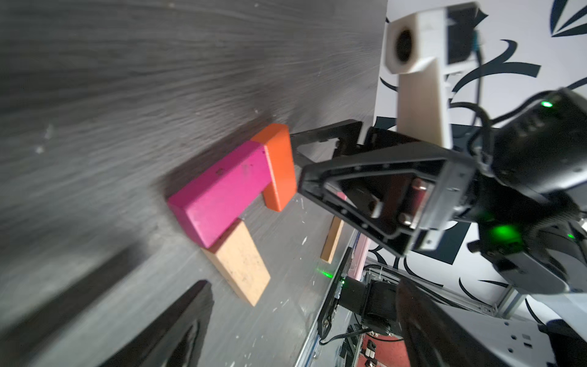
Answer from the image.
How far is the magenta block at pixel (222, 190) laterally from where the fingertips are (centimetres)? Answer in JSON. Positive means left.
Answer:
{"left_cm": 4.0}
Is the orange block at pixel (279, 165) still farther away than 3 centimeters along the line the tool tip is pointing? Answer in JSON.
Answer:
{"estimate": true}
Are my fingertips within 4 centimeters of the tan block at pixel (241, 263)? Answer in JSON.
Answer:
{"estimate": false}
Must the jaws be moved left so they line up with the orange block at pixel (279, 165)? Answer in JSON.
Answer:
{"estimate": true}
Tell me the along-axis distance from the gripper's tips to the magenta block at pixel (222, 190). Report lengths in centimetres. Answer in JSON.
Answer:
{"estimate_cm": 2.9}
